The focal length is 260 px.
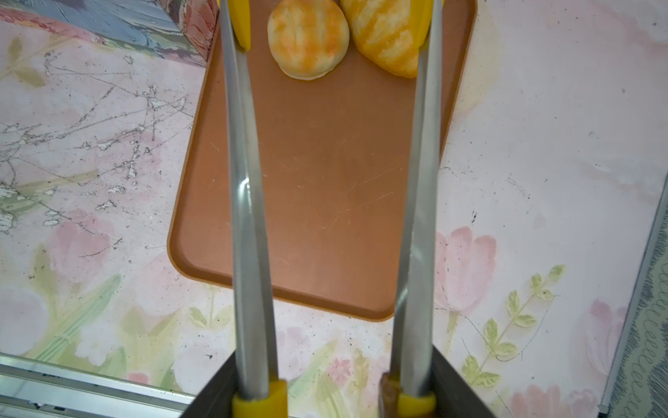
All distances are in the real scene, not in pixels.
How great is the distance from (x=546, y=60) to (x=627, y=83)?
0.117 meters

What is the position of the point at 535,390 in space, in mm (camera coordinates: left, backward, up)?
(-263, -345, -220)

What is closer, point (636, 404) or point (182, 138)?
point (182, 138)

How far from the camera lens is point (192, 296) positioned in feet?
0.960

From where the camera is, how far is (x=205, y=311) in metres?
0.295

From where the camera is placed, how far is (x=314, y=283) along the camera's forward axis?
0.302 meters

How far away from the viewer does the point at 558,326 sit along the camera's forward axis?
1.131 feet

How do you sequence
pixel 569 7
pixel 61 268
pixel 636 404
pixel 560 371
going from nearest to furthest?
pixel 61 268, pixel 569 7, pixel 560 371, pixel 636 404

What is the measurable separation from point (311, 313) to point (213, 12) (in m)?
0.315

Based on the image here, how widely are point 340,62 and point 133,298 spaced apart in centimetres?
33.5

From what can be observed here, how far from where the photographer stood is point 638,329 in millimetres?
401

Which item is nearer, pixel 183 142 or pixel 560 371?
pixel 183 142

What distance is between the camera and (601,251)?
1.138ft

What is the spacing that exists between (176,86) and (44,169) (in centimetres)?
15.8

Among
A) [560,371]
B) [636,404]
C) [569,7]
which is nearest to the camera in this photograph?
[569,7]

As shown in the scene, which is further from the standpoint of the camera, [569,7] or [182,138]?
[569,7]

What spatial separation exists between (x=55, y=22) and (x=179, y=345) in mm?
326

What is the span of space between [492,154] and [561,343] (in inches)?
9.78

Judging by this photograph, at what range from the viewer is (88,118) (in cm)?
27.2

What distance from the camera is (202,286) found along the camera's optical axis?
0.293 meters

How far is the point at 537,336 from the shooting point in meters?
0.342

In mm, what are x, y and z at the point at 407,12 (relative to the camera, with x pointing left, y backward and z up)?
(-72, -257, 178)

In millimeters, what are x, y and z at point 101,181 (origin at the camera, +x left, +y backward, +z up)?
(248, -277, 27)
